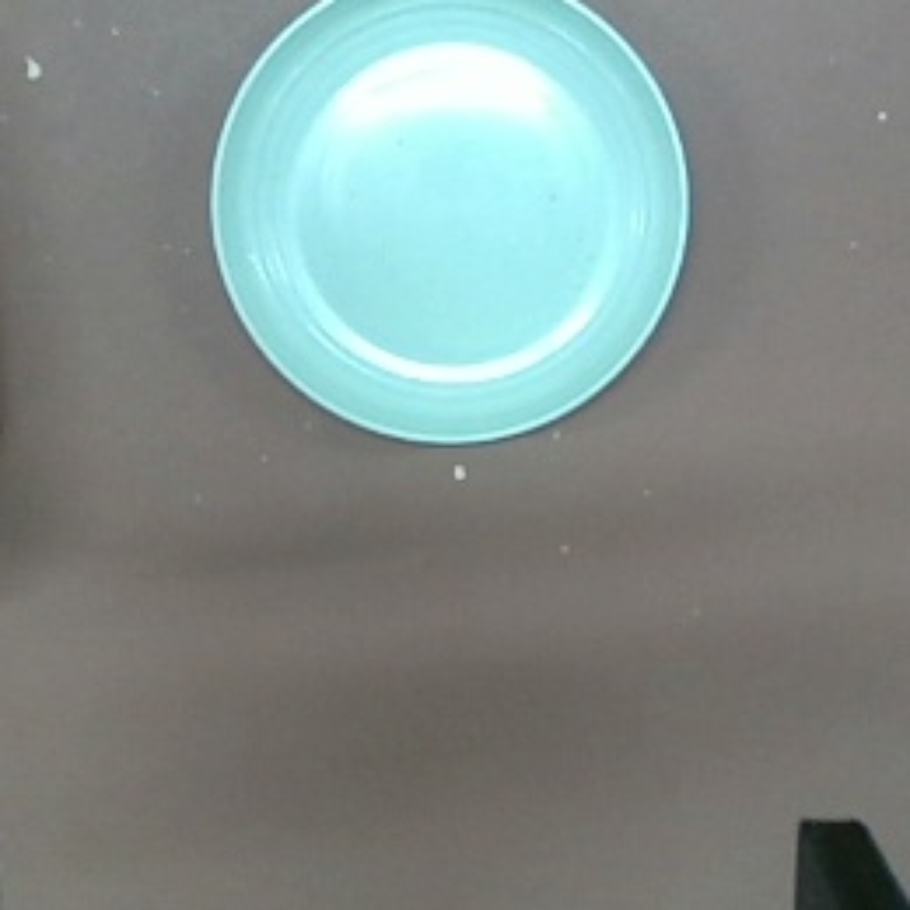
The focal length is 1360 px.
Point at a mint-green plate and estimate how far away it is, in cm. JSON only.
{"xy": [449, 180], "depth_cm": 58.2}
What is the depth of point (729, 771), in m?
0.620
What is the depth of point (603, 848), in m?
0.624
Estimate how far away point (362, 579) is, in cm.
60.9
